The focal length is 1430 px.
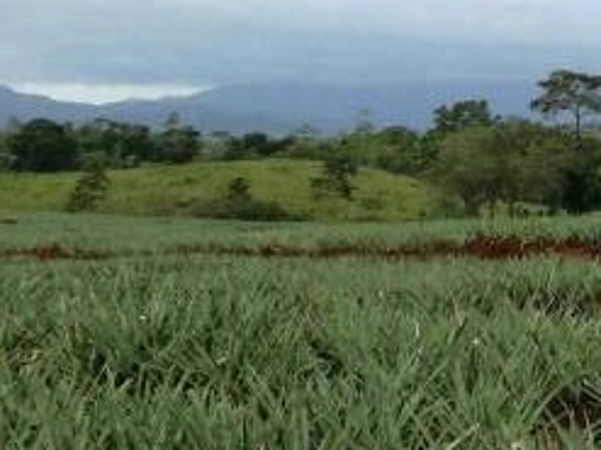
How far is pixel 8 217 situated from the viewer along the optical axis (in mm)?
58100

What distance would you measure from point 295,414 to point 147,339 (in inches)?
85.8

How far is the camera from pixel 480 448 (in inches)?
146

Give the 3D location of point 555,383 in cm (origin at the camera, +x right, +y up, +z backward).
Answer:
(87, -55, -487)

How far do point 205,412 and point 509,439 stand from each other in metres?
0.99

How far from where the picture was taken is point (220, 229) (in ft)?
139

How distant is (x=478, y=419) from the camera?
3.99 metres

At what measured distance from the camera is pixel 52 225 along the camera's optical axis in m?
49.2

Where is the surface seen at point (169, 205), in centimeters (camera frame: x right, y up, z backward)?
(-650, 99, -7737)

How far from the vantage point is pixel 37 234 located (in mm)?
39755

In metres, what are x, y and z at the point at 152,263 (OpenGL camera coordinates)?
(-1.65, -0.45, -17.36)

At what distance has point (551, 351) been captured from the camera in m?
5.34

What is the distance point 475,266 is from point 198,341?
21.9 ft

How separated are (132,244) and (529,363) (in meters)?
25.1

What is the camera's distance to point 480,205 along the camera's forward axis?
68.1 meters

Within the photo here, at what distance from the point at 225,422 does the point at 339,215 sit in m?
70.7

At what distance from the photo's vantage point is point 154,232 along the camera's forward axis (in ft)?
131
